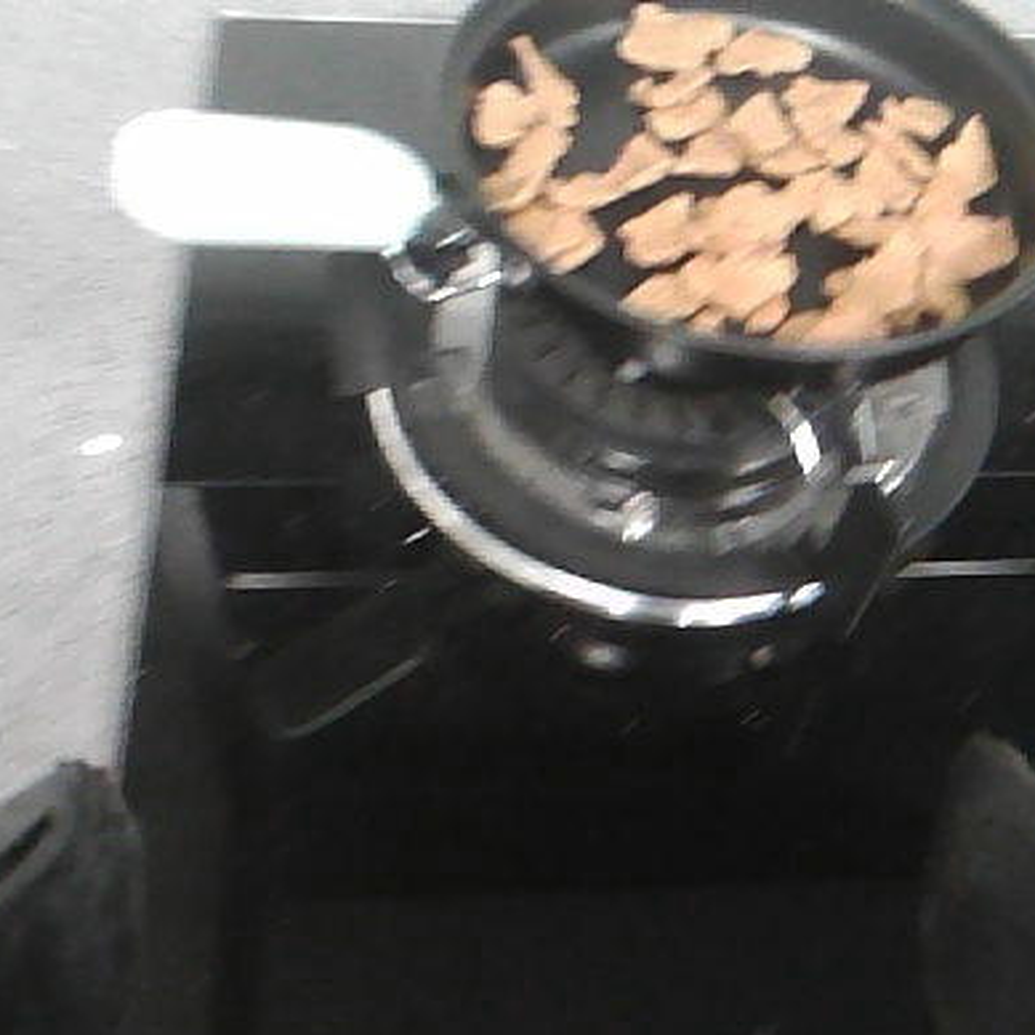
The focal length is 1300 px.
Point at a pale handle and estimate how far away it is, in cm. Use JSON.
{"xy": [208, 179], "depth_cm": 25.5}
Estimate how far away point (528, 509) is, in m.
0.344
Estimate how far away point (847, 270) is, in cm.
32.9
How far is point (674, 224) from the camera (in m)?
0.331
